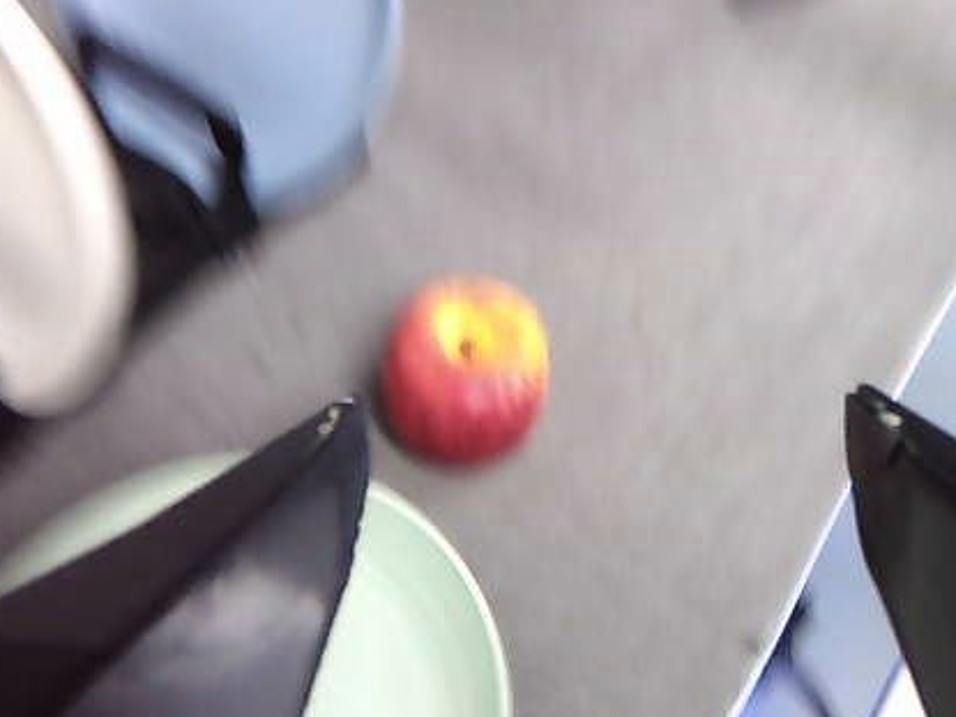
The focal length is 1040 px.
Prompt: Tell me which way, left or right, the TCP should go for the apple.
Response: left

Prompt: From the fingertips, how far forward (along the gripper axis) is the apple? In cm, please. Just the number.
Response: 26

